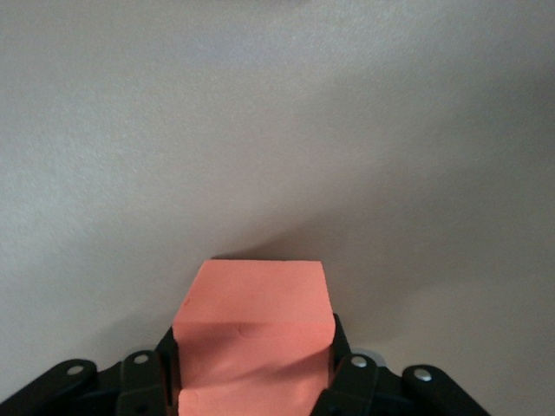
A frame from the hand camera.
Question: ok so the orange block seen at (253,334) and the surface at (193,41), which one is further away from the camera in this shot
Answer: surface at (193,41)

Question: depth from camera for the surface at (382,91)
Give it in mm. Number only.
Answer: 159

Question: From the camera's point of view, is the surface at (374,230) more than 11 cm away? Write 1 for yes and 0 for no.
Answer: 1

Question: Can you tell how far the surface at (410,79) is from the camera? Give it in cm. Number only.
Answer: 15.7

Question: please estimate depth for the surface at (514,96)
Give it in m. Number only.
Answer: 0.158

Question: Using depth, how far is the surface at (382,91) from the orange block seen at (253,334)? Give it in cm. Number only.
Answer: 12.3

